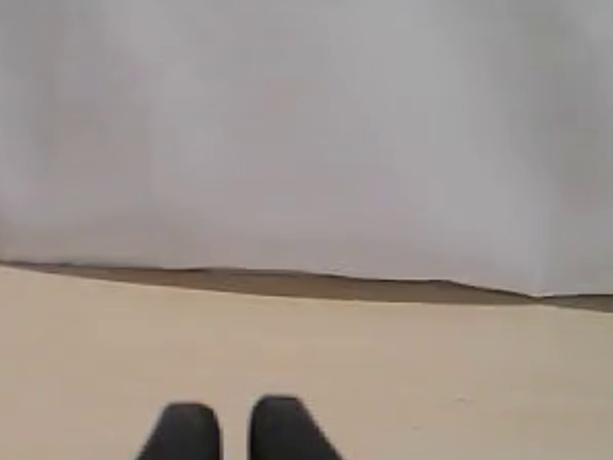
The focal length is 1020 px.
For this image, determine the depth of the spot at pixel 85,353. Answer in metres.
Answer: About 0.625 meters
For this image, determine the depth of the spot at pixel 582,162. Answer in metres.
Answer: About 0.650 meters
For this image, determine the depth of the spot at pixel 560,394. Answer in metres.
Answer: About 0.588 meters
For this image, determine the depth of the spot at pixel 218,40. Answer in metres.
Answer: About 0.647 meters
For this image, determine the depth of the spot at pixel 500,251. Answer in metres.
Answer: About 0.680 meters
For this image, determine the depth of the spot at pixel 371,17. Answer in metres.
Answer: About 0.630 meters
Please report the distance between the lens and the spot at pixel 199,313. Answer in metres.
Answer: About 0.674 meters
